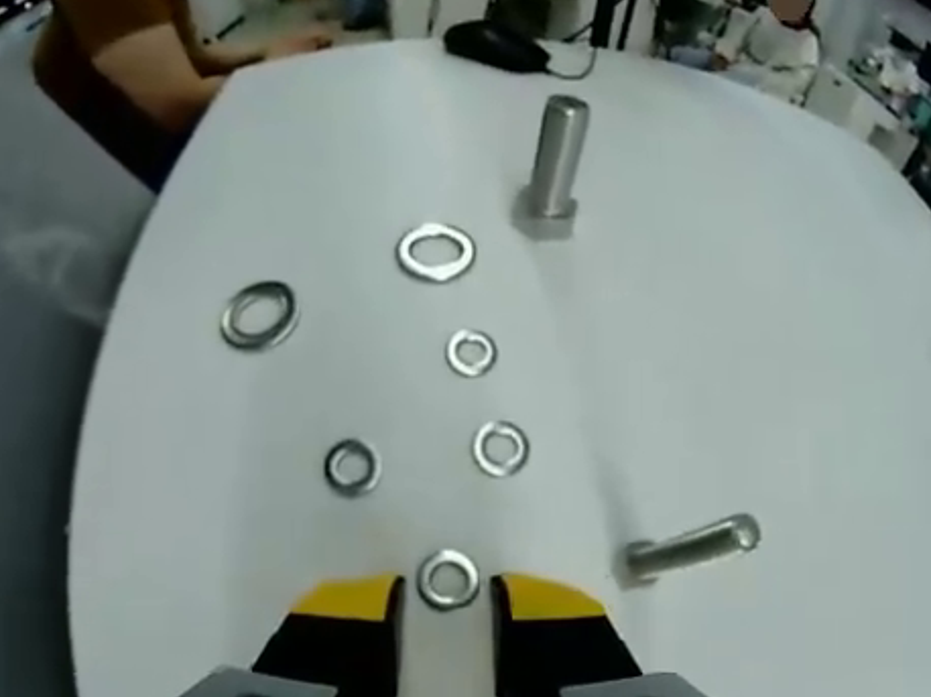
the small bolt at 692,543 is the destination; in depth from the camera, the washers at 409,252 goes closer
In this photo, the way the washers at 409,252 must go, left or right, to reach the large bolt at 551,157 is right.
Horizontally in the image, the small washer at 452,578 is, relative to the small bolt at 692,543, to the left.
The large bolt at 551,157 is the target; the vertical direction the small washer at 452,578 needs to travel in the image is up.
toward the small washer at 452,578, the camera-relative depth direction for the washers at 409,252: closer
With the small bolt at 692,543 as reference, camera depth of the large bolt at 551,157: farther.
Vertical direction in the photo, the washers at 409,252 to the small bolt at 692,543: down.
